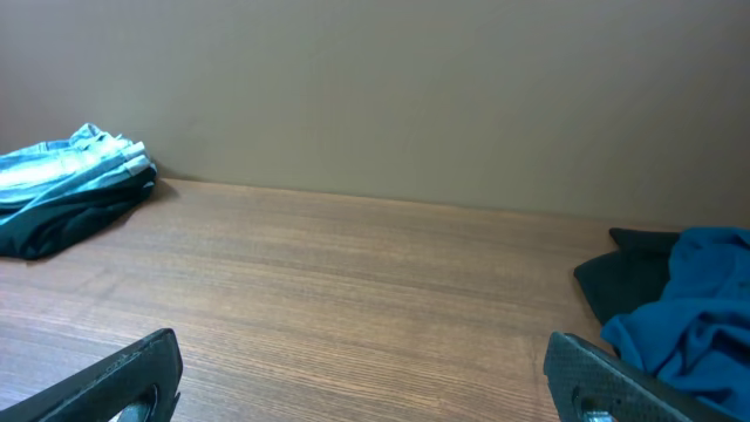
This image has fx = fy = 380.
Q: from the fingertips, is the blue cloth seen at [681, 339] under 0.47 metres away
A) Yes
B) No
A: A
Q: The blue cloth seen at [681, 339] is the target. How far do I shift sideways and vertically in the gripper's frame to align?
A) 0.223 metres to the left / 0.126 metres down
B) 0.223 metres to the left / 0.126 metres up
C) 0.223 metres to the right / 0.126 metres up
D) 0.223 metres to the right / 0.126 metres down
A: D
